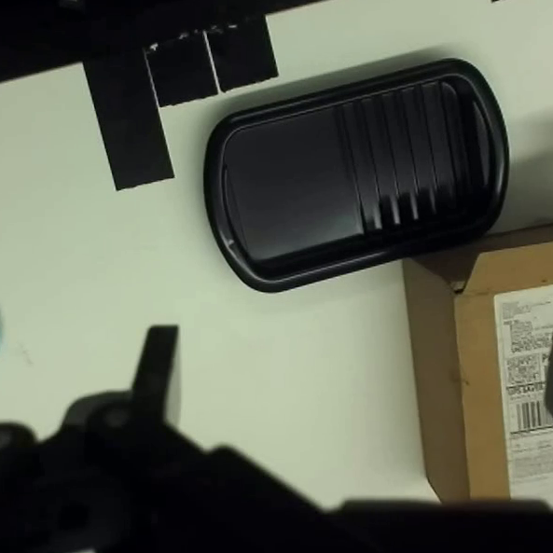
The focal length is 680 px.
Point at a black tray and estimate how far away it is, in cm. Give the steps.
Location: (355, 173)
Opposite edges: (207, 214), (508, 138)
Size in pixels = sqrt((508 - 207)**2 + (214 - 138)**2) = 310 px
Physical size ~ 25.9 cm
Depth = focal length * physical size / size in pixels = 680 * 25.9 / 310 = 56.8 cm
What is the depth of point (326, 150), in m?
0.571
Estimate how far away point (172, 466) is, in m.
0.097
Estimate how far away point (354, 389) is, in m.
0.643
